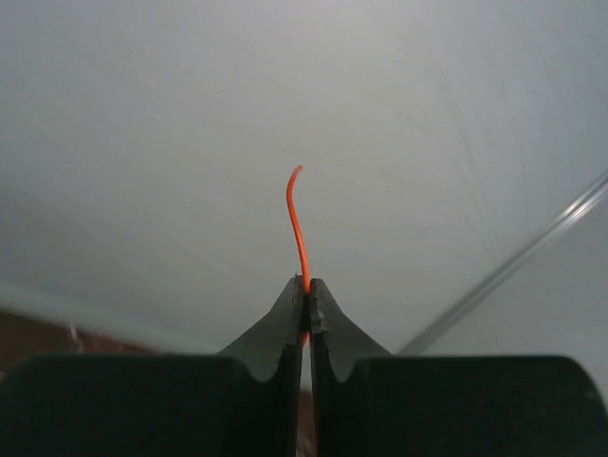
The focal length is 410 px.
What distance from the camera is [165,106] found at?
53.2 centimetres

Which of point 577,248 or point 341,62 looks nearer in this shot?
point 341,62

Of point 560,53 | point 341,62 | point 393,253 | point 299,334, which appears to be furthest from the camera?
point 393,253

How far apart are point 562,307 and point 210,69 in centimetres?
80.0

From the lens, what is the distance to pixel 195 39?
0.500 meters

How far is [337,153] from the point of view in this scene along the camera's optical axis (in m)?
0.643

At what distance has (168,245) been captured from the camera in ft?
2.132

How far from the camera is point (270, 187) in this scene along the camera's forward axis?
644 millimetres

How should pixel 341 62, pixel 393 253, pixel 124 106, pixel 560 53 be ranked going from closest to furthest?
pixel 124 106 → pixel 341 62 → pixel 560 53 → pixel 393 253

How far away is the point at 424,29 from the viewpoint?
1.861ft

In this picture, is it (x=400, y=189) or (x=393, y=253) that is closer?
(x=400, y=189)

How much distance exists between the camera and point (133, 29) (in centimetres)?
47.5

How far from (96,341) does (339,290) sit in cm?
44.6

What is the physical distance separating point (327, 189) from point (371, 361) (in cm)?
64.5

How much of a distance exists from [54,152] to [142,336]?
0.363 metres

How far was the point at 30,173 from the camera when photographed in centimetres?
53.1

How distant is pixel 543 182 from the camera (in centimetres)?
80.3

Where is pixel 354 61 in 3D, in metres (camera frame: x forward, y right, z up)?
(0.569, 0.070, 0.231)

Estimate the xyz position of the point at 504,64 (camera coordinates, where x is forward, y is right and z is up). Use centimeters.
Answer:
(62.7, 30.8, 25.2)

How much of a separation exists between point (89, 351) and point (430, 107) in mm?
668

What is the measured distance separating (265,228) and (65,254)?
11.91 inches

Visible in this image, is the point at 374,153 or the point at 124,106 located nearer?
the point at 124,106

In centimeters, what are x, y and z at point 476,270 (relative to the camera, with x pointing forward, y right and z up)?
(91.3, 38.6, -9.4)
